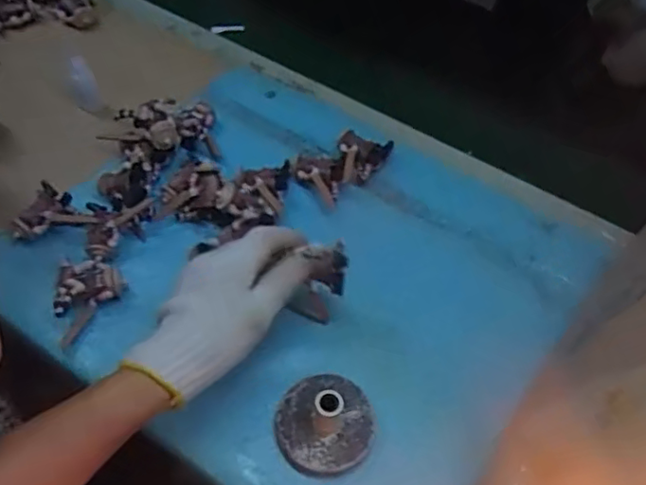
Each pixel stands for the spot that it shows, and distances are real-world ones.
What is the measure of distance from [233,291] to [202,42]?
0.456m

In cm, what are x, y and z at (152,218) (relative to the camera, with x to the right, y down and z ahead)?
(-16.9, -2.4, 59.0)

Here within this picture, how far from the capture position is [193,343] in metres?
0.425

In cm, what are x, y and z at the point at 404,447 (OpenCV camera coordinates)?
(6.6, 16.6, 47.9)

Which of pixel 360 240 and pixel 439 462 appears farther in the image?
pixel 360 240

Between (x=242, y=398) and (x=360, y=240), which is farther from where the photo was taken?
(x=360, y=240)

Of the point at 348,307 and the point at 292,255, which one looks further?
the point at 348,307

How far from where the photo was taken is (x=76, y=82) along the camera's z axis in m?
0.655

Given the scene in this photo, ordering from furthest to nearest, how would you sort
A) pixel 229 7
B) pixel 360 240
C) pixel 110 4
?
1. pixel 229 7
2. pixel 110 4
3. pixel 360 240

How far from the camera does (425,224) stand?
0.611 meters

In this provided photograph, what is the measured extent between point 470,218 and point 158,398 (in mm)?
366

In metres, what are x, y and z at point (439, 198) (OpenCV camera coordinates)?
(0.123, -0.047, 0.627)

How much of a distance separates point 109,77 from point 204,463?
520 mm

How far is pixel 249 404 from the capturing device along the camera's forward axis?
49.2 cm

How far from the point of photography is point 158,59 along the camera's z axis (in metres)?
0.772

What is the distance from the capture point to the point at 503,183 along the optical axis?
26.24 inches

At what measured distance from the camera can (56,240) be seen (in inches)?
22.71

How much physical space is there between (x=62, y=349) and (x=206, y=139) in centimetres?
26.3

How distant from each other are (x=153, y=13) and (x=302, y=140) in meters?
0.296

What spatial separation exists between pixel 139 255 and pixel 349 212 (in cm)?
21.6

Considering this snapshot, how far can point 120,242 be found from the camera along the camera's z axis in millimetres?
578

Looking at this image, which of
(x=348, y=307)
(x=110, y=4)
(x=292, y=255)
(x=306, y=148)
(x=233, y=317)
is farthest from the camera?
(x=110, y=4)

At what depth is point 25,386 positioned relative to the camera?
534 mm
